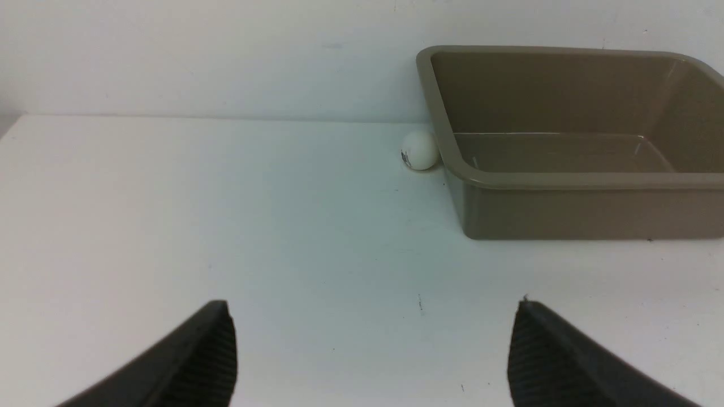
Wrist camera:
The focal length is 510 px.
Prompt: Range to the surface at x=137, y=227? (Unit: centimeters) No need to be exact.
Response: 44 centimeters.

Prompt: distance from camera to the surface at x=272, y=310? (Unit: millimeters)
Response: Estimated at 385 millimeters.

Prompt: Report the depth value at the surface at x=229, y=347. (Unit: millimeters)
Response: 112 millimeters, roughly.

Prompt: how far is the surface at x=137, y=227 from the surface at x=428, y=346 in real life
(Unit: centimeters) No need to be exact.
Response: I'd say 27 centimeters.

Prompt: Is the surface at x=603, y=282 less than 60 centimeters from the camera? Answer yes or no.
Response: yes

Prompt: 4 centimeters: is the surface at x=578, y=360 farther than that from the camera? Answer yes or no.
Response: yes

